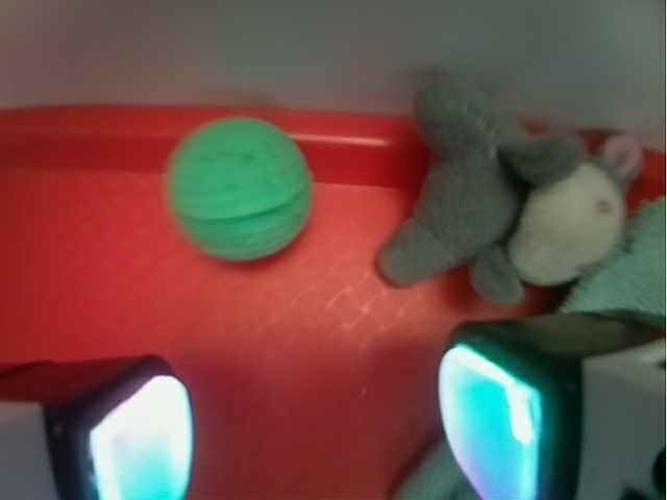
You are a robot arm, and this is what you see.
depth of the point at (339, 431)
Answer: The camera is 10.8cm from the point at (339, 431).
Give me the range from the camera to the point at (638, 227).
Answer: About 8.9cm.
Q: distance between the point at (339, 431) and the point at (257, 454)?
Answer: Straight line: 2.7cm.
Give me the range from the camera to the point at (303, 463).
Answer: I'd say 10.6cm.
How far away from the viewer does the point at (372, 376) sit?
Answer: The camera is 11.1cm from the point at (372, 376).
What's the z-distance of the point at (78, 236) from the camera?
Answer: 11.7cm or so.
